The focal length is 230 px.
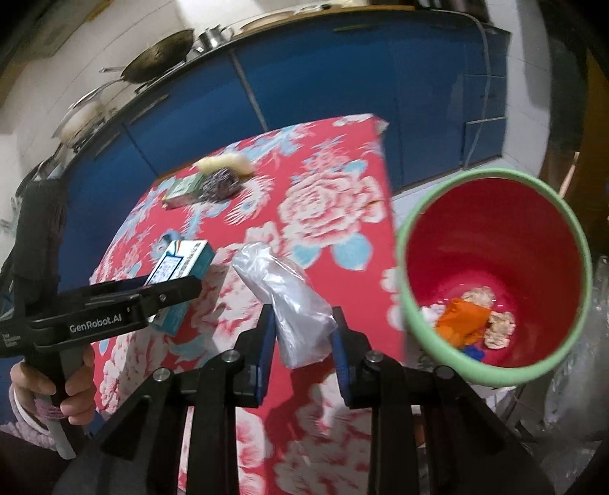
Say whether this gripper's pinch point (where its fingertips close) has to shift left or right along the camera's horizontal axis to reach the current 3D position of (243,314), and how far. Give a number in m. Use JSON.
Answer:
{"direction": "left", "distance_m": 0.051}

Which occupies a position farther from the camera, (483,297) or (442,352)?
(483,297)

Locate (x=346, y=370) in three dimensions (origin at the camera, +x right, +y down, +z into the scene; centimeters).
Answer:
(1.5, 4.1, 7.4)

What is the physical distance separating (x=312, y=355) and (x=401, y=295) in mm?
89

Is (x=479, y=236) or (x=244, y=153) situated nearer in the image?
(x=479, y=236)

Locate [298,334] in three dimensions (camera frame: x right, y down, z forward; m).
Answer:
(-0.002, 0.037, 0.101)

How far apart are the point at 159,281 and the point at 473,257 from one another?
453 millimetres

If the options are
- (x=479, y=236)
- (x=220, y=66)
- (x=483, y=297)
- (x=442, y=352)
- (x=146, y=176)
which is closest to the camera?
(x=442, y=352)

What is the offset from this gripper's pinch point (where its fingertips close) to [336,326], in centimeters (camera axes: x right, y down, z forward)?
(1.4, -0.4, -3.1)

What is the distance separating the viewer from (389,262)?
17.6cm

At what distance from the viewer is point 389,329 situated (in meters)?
0.145

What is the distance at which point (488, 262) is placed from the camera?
0.319m

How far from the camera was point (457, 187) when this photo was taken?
24.0 centimetres

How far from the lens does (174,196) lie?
0.342 metres

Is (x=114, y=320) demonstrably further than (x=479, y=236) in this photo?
No

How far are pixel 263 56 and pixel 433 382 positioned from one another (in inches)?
28.81

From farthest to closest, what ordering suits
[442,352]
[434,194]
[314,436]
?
1. [434,194]
2. [442,352]
3. [314,436]

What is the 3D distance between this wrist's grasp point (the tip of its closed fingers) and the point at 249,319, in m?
0.075

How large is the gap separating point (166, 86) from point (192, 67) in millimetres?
94

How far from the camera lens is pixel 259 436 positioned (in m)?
0.123

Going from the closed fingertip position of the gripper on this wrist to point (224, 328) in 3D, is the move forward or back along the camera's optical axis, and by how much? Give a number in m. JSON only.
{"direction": "forward", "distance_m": 0.058}

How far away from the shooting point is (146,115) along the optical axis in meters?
0.484

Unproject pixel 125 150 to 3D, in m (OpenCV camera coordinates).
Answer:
(-0.558, -0.321, 0.526)

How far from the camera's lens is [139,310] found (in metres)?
0.106

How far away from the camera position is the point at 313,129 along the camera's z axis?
0.380 metres

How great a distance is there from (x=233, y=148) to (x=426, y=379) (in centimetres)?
50.2

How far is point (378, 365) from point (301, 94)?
72.4 cm
